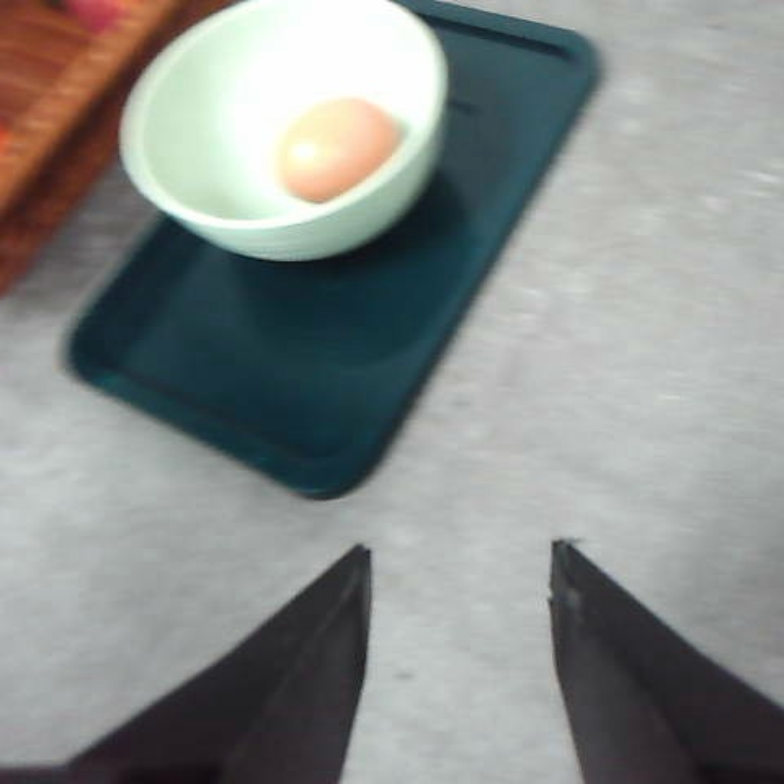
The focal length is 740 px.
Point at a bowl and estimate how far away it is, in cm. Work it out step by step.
Position in the image: (209, 110)
Edges: (121, 130), (441, 130)
Span in pixels = 441 - 121 = 320 px
True span ≈ 13.1 cm
Distance from the camera = focal length * true span / span in pixels = 740 * 13.1 / 320 = 30.3 cm
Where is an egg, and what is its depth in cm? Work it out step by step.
Position in the image: (340, 139)
Edges: (284, 183), (382, 110)
Span in pixels = sqrt((382 - 284)^2 + (183 - 110)^2) = 122 px
True span ≈ 5.4 cm
Distance from the camera = focal length * true span / span in pixels = 740 * 5.4 / 122 = 32.8 cm
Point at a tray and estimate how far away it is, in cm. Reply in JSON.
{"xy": [293, 366], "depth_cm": 31.7}
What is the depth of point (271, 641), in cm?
9.1
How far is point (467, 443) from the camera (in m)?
0.29
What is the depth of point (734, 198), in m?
0.33
